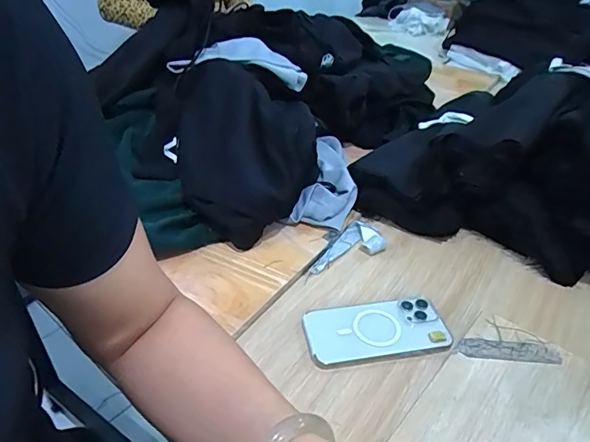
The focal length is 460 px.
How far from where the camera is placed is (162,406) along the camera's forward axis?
309mm

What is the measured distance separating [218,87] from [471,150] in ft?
1.300

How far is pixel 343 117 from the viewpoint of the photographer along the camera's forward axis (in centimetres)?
87.8

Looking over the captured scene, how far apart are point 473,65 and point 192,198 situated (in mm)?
1084

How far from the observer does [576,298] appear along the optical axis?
0.604m

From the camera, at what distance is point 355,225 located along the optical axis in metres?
0.691

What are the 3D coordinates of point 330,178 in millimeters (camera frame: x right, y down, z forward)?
(57, -68, 737)

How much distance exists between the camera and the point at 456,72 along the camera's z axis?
1285 millimetres

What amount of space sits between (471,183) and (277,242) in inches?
11.25

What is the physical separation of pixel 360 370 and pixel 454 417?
11.3 centimetres

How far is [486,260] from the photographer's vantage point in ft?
2.143

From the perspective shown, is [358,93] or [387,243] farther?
[358,93]

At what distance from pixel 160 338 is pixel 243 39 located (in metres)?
0.644

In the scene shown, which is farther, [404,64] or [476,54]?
[476,54]

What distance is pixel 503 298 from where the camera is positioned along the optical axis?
60.6 cm

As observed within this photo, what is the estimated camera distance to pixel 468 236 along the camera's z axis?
0.701 m

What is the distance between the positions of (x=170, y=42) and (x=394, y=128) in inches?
18.00

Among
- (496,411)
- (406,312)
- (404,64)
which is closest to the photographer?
(496,411)

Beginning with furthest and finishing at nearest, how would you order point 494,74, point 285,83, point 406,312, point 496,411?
point 494,74
point 285,83
point 406,312
point 496,411

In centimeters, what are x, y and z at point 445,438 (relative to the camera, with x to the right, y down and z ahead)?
(12.8, 18.5, 39.0)

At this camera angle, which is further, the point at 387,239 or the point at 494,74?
the point at 494,74

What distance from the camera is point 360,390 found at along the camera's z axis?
47.6 cm

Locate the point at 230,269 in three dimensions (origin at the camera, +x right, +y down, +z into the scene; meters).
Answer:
(-0.085, 0.064, 0.607)
